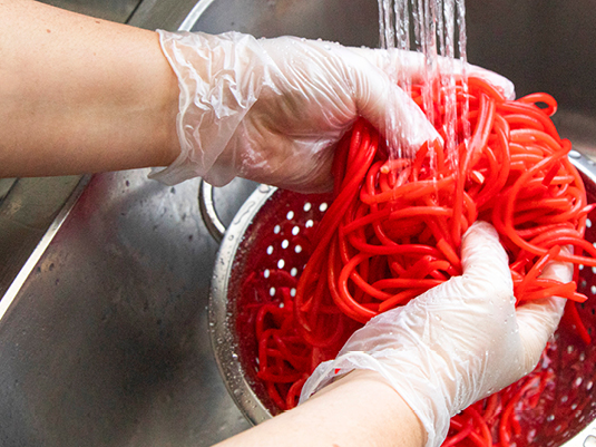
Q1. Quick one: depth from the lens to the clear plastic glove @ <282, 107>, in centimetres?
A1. 57.2 centimetres

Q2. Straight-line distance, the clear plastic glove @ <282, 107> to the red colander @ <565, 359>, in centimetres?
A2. 21.6 centimetres

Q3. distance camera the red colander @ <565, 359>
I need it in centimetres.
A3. 61.9 centimetres

